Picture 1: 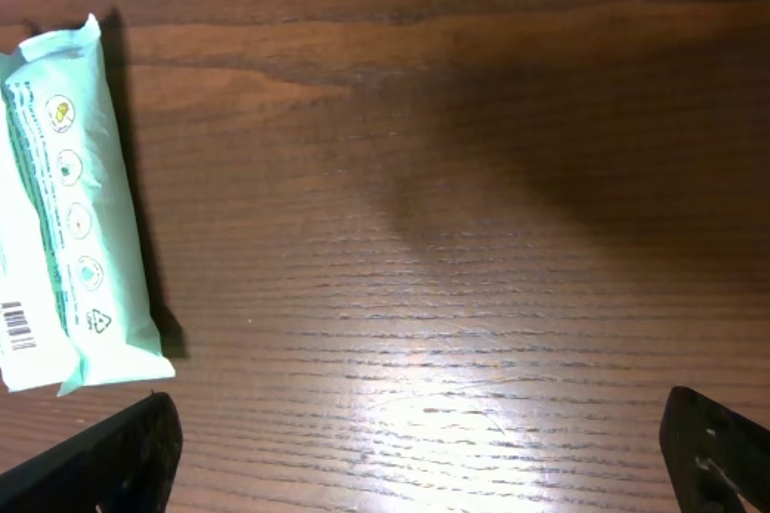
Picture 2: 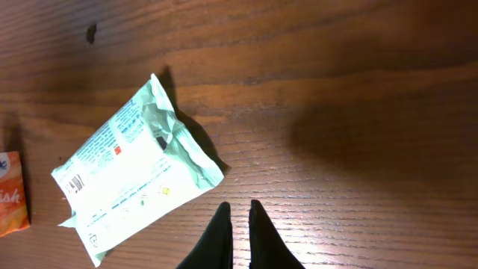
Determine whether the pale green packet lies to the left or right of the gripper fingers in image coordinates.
left
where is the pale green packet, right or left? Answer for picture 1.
left
